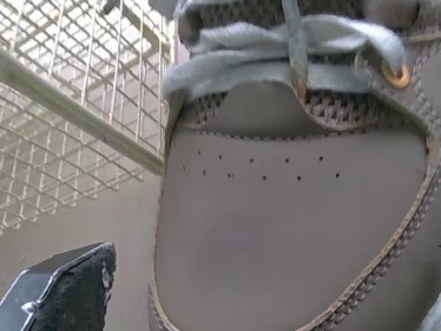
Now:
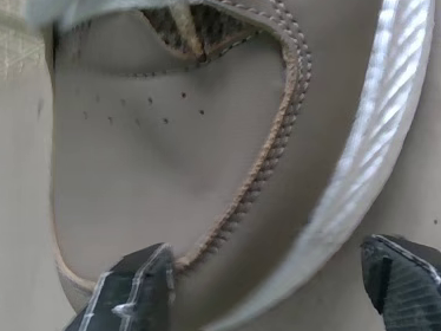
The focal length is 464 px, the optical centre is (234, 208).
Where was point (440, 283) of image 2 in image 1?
on the gripper
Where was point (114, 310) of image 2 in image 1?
on the gripper
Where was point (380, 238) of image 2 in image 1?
on the gripper
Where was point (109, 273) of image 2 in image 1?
on the gripper
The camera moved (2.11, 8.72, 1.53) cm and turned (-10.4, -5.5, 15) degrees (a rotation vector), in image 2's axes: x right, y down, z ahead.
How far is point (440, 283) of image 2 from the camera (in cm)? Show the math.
Match in image 1: it moves with the camera, so can't triangulate
Depth ≈ 7.8 cm
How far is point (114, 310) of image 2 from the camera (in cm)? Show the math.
Match in image 1: it moves with the camera, so can't triangulate
Depth ≈ 7.4 cm
